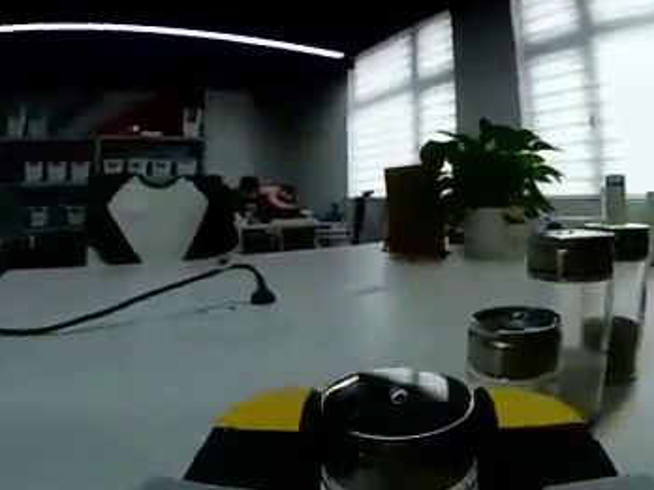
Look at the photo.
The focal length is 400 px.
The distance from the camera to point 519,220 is 35.8 in.
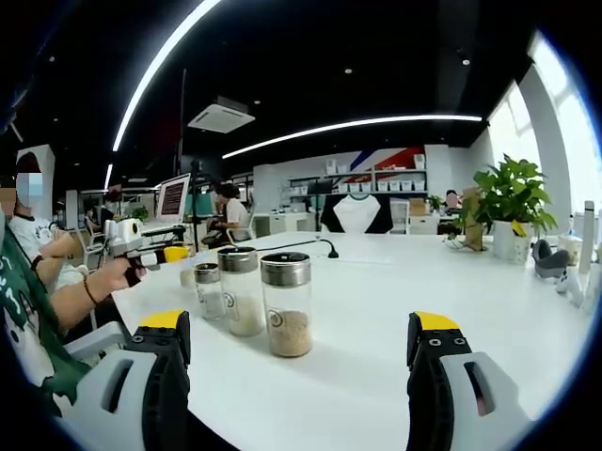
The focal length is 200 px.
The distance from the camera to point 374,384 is 5.5 in.
